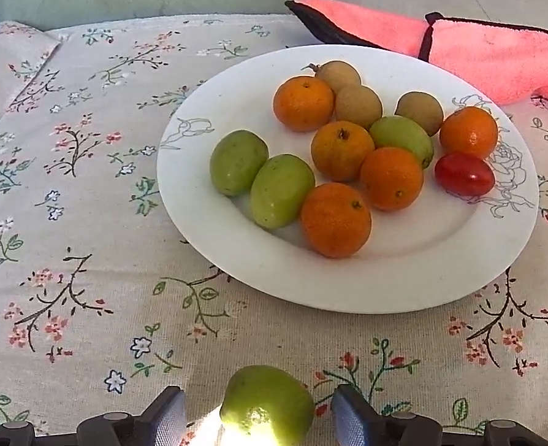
| the loose green fruit @ (268, 405) camera distance | 141 millimeters. |
| the pink towel @ (537, 71) depth (from camera) | 264 millimeters. |
| point (466, 199) depth value | 223 millimeters. |
| the white plate @ (384, 273) camera distance | 190 millimeters. |
| proximity winner point (8, 290) vs point (505, 124) | Point (8, 290). |
| nearest pick (point (393, 318), point (151, 238)) | Point (393, 318). |
| the loose green fruit @ (268, 405) ↔ the white plate @ (384, 273) distance | 79 millimeters. |
| range to point (19, 245) | 219 millimeters. |
